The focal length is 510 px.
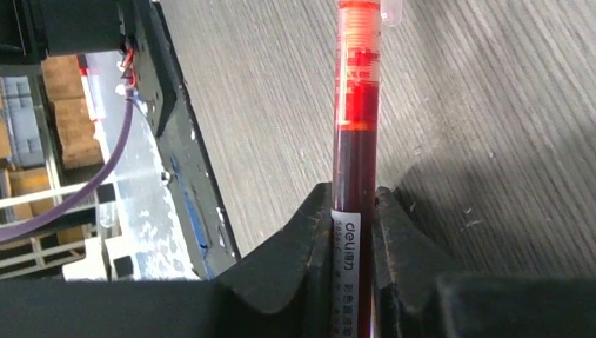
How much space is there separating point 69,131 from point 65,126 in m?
0.04

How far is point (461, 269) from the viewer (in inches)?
3.31

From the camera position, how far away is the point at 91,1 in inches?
14.60

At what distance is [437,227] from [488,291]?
100mm

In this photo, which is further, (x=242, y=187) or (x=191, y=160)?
(x=191, y=160)

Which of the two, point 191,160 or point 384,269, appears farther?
point 191,160

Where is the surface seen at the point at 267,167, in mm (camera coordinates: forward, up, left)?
(232, 1, 13)

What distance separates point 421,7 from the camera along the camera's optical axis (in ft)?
0.38

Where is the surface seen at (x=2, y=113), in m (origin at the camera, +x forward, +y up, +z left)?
(3.643, 0.380, 1.963)

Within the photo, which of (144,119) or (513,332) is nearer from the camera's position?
(513,332)

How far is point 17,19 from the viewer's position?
1.169 feet

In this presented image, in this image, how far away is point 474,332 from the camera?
33 millimetres

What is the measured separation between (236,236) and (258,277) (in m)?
0.22

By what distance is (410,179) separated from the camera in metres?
0.14

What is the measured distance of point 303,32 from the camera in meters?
0.17

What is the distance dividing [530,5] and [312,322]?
6.9 centimetres

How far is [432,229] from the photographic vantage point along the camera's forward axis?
13.2cm
